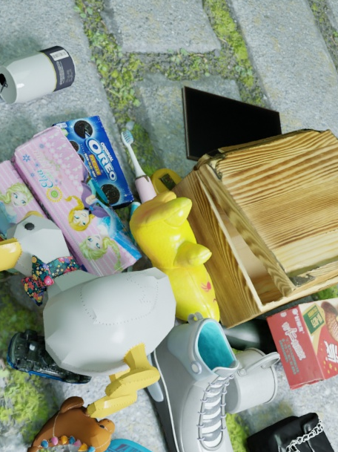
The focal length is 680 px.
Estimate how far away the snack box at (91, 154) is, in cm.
103.9
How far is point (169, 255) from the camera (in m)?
0.914
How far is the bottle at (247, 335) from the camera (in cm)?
104.3
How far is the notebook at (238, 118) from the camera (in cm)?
121.5
